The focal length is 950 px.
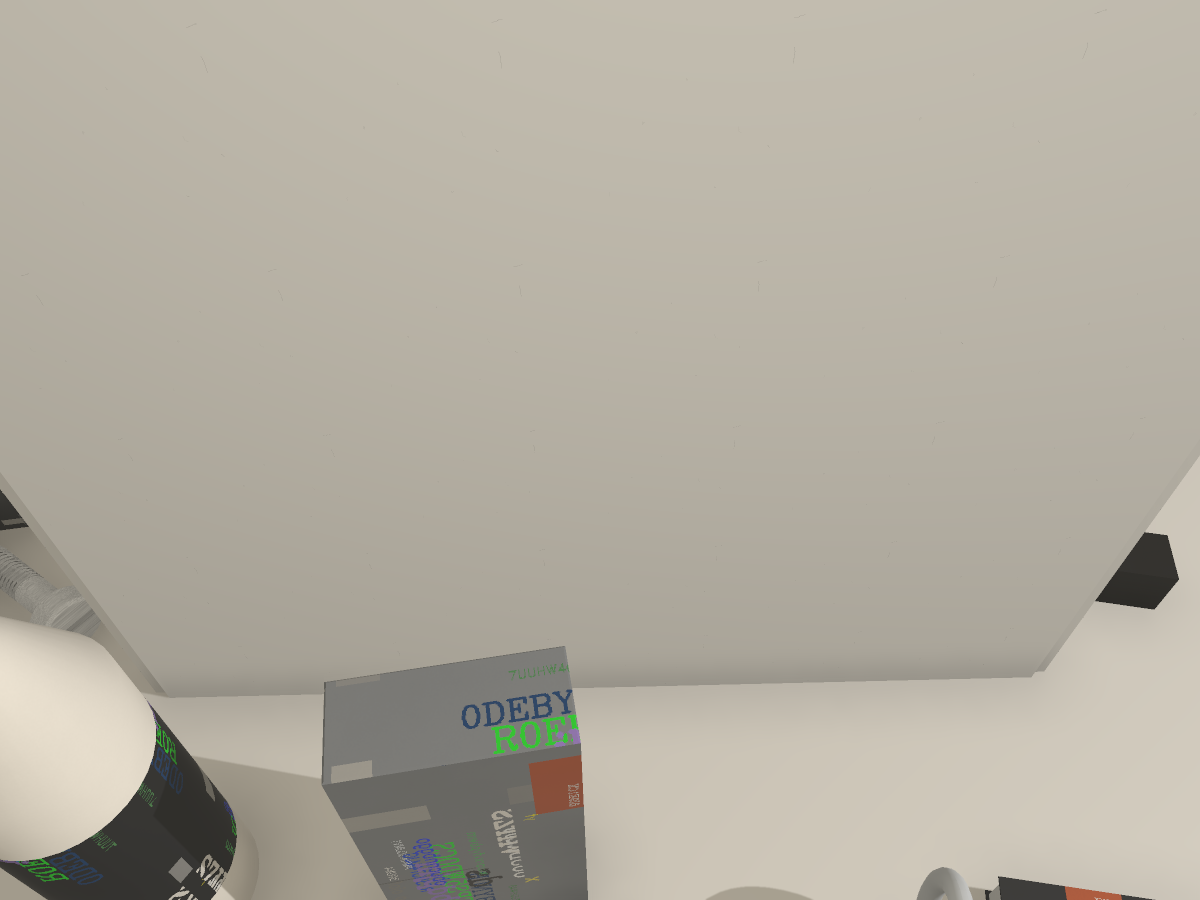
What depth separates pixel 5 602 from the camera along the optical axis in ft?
1.959

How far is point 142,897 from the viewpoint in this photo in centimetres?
40.1

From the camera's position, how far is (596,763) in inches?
20.72

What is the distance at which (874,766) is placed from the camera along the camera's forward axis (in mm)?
524

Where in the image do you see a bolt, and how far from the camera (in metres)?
(46, 598), 0.554 metres

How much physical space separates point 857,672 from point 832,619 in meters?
0.065

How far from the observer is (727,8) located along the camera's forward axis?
10.24 inches

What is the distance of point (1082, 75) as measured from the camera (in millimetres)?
277

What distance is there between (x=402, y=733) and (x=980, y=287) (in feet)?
0.853

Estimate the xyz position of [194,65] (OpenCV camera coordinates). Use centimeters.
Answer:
(-11.5, -10.9, 26.9)

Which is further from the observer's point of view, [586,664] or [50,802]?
[586,664]

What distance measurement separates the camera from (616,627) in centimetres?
50.6

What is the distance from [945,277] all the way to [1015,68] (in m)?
0.076

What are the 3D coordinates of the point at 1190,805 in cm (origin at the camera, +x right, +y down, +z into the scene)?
(31.8, 19.1, 50.9)

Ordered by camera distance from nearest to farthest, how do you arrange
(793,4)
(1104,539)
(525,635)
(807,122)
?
(793,4)
(807,122)
(1104,539)
(525,635)

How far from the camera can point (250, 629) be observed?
49.8 cm

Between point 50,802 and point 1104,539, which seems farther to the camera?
point 1104,539

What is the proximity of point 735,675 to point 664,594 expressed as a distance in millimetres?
99
